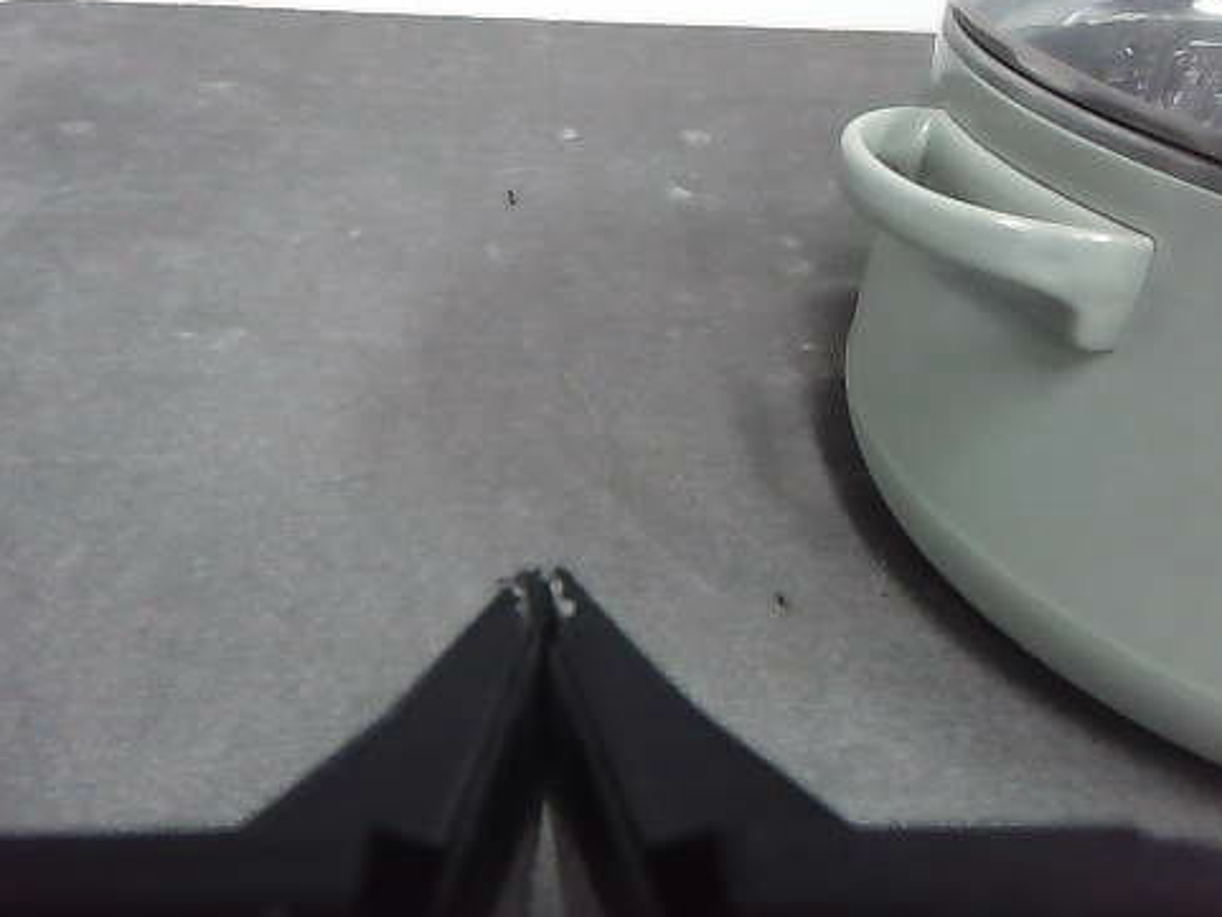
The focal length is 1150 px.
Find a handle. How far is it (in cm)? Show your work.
Position in the image: (1073, 257)
Edge pixels: (847, 130), (1130, 304)
Span in pixels = sqrt((1130 - 847)**2 + (304 - 130)**2) = 332 px
True span ~ 6.7 cm
Depth = focal length * true span / span in pixels = 1150 * 6.7 / 332 = 23.2 cm
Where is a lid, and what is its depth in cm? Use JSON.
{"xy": [1175, 62], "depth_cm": 34.5}
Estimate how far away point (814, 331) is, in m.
0.43
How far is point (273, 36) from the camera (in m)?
0.71
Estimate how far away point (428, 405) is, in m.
0.38
